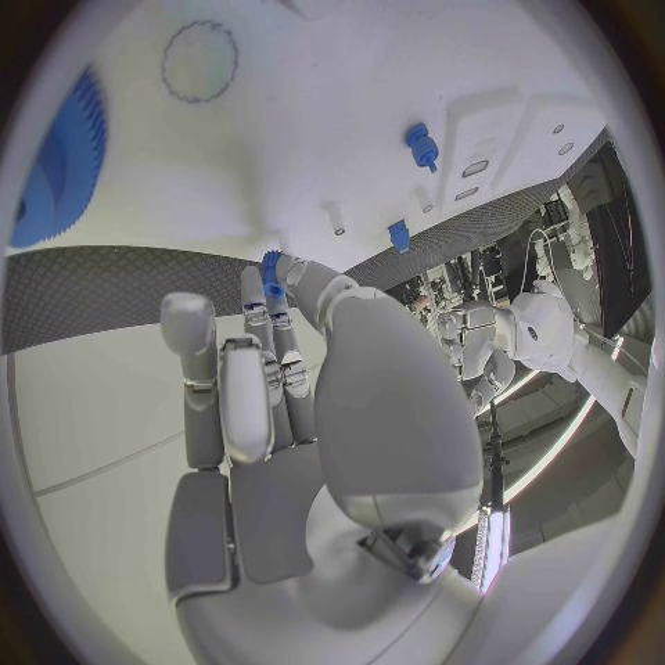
nearest pick (the surface at (x=180, y=248), the surface at (x=315, y=248)) = The surface at (x=180, y=248).
estimated depth of the surface at (x=355, y=207) = 131 mm.
viewer distance to the surface at (x=468, y=234) = 299 mm.
3D distance between the surface at (x=315, y=248) and the surface at (x=468, y=234) = 342 mm.
